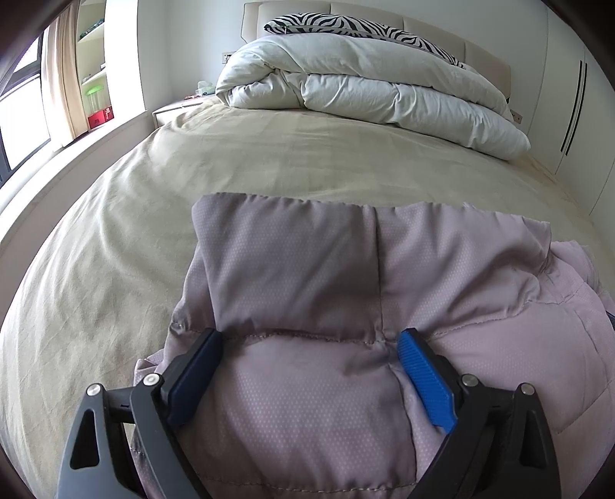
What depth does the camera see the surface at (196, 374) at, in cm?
Approx. 7.8 cm.
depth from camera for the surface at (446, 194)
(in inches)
Approx. 11.2 in.
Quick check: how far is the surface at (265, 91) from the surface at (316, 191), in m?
Approx. 0.457 m.
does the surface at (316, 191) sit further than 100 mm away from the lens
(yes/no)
Yes.
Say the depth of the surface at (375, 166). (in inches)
Approx. 12.3 in.
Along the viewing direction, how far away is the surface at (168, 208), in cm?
Approx. 21.5 cm.
